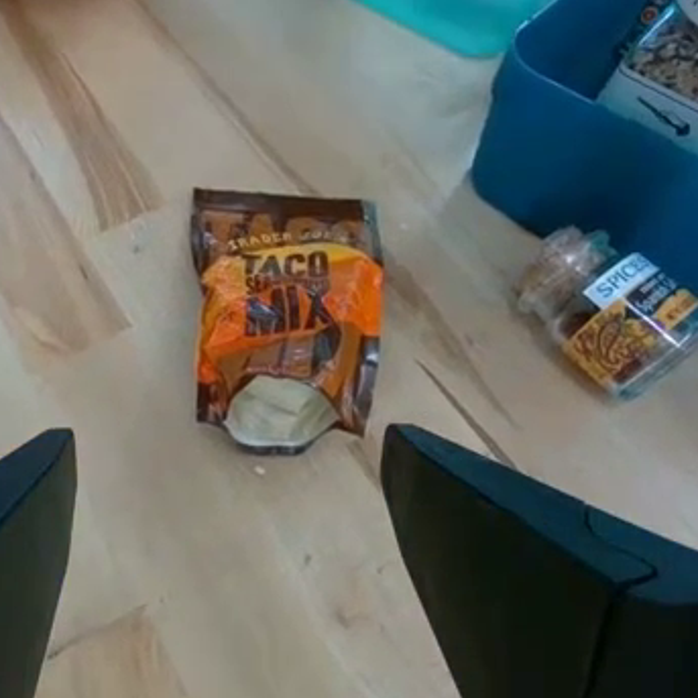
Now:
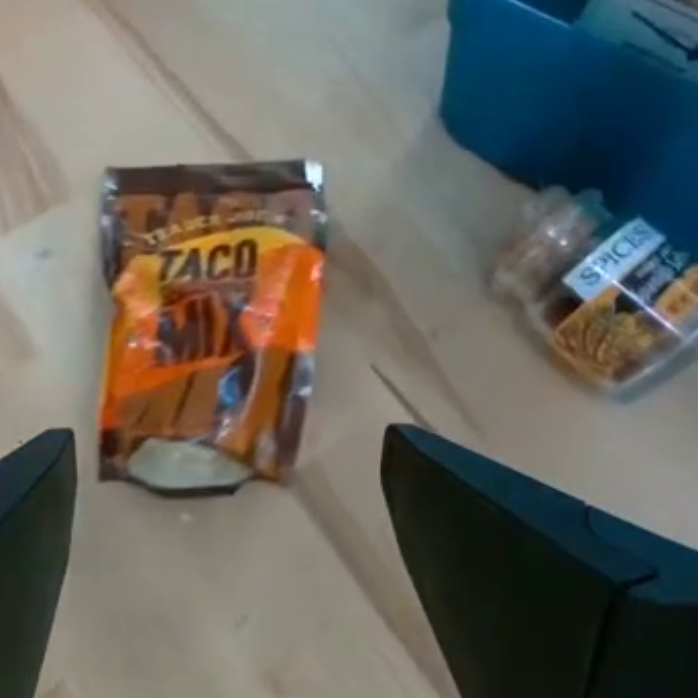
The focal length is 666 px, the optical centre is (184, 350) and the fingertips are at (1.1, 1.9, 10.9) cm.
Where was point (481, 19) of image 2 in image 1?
[518, 94]
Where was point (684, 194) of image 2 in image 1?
[674, 239]
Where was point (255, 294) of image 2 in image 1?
[330, 287]
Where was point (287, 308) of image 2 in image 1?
[358, 299]
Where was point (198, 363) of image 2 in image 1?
[286, 333]
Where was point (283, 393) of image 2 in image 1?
[359, 361]
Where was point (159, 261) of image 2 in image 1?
[242, 261]
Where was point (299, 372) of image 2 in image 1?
[369, 348]
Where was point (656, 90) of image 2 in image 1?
[653, 156]
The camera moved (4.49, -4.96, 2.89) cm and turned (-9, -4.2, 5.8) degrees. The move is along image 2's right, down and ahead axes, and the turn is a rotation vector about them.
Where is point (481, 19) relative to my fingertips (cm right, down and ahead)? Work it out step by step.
In image 1: (518, 94)
Lens distortion: small
Corrected for the turn = (518, 94) rotated by (9, 4.2, -5.8) degrees = (576, -90)
Parallax in y = -90 - 19 = -109 px
Pixels from centre = -90 - 350 = -440 px
Depth = (focal length × move down - pixels from centre × move ahead) / parallax = (666 × (-4.96) - (-440) × 2.89) / (-109) = (-3303.36 - (-1271.6)) / (-109) = -2031.76 / (-109) = 18.6 cm
Right of the camera ≈ 8.4 cm
Down from the camera ≈ -9.4 cm
From the fingertips = (right, down, depth) - fingertips = (8.4, -9.4, 18.6) - (1.1, 1.9, 10.9) = (7.3, -11.3, 7.7) cm
Between the fingers? no
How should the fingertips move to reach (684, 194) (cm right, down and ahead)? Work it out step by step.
In image 1: (674, 239)
Lens distortion: small
Corrected for the turn = (674, 239) rotated by (9, 4.2, -5.8) degrees = (759, 59)
Parallax in y = 59 - 194 = -135 px
Pixels from centre = 59 - 350 = -291 px
Depth = (focal length × move down - pixels from centre × move ahead) / parallax = (666 × (-4.96) - (-291) × 2.89) / (-135) = (-3303.36 - (-840.99)) / (-135) = -2462.37 / (-135) = 18.2 cm
Right of the camera ≈ 13.9 cm
Down from the camera ≈ -4.3 cm
From the fingertips = (right, down, depth) - fingertips = (13.9, -4.3, 18.2) - (1.1, 1.9, 10.9) = (12.8, -6.2, 7.3) cm
Between the fingers? no
